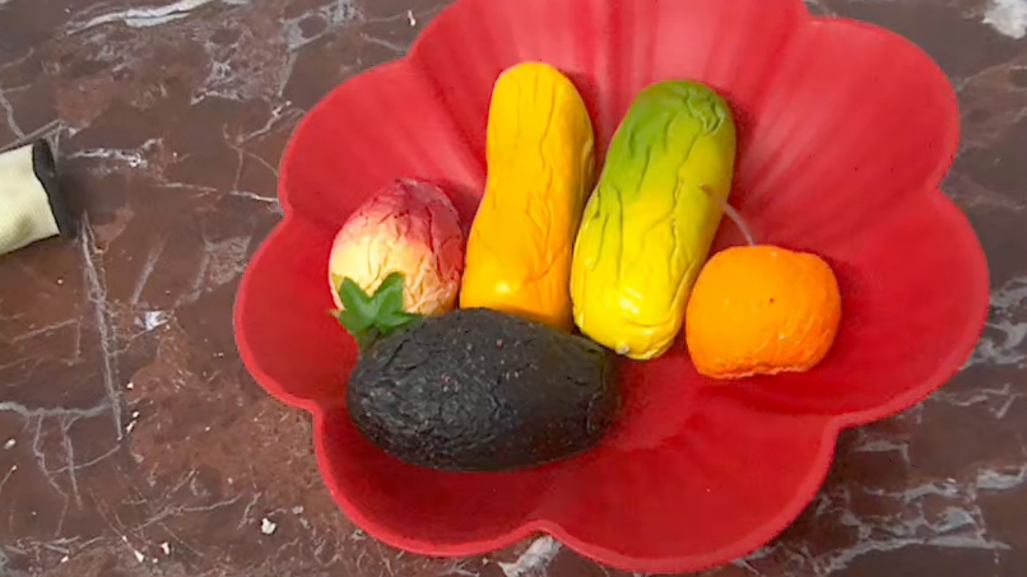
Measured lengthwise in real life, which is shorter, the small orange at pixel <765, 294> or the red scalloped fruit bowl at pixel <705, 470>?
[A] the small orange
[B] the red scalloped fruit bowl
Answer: [A] the small orange
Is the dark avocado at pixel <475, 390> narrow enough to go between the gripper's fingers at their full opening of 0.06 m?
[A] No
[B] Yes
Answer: [B] Yes
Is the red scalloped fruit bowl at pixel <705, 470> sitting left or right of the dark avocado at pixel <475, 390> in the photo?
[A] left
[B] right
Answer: [B] right
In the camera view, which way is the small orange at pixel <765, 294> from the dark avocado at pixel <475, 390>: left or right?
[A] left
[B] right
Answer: [B] right
